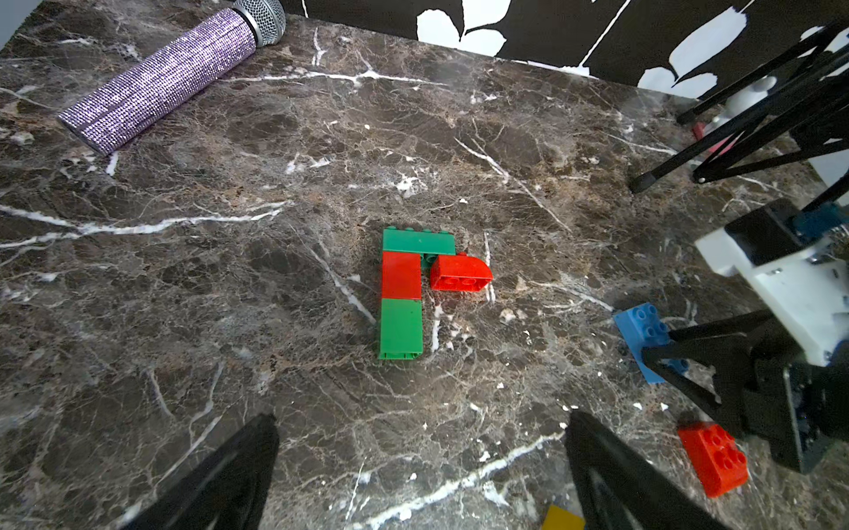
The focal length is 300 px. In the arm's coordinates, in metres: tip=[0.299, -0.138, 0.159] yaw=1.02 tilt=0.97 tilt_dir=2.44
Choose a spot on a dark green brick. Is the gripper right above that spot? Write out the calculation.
Dark green brick: pixel (417, 242)
Going straight down, the gripper lands at: (375, 424)
Error right in the image: about 0.025 m
Error up in the image: about 0.130 m
Image right, in the arm's axes = (cos(yaw), sin(yaw)) = (cos(1.02), sin(1.02)) = (0.523, 0.852)
Image up, in the arm's axes = (-sin(yaw), cos(yaw)) = (-0.852, 0.523)
Move = error right * image right + error up * image up = 0.025 * (0.523, 0.852) + 0.130 * (-0.852, 0.523) = (-0.098, 0.089) m
Target = tip + move = (0.299, -0.138) + (-0.098, 0.089) = (0.201, -0.049) m
Length of the move = sqrt((-0.098)^2 + 0.089^2) = 0.132 m
Lined up (within 0.02 m)? 0.132 >= 0.02, so no
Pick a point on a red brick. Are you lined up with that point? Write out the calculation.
Red brick: pixel (400, 275)
Going straight down, the gripper lands at: (375, 424)
Error right in the image: about 0.011 m
Error up in the image: about 0.099 m
Image right, in the arm's axes = (cos(yaw), sin(yaw)) = (cos(1.02), sin(1.02)) = (0.523, 0.852)
Image up, in the arm's axes = (-sin(yaw), cos(yaw)) = (-0.852, 0.523)
Move = error right * image right + error up * image up = 0.011 * (0.523, 0.852) + 0.099 * (-0.852, 0.523) = (-0.079, 0.061) m
Target = tip + move = (0.299, -0.138) + (-0.079, 0.061) = (0.220, -0.077) m
Length of the move = sqrt((-0.079)^2 + 0.061^2) = 0.100 m
Lined up (within 0.02 m)? 0.100 >= 0.02, so no
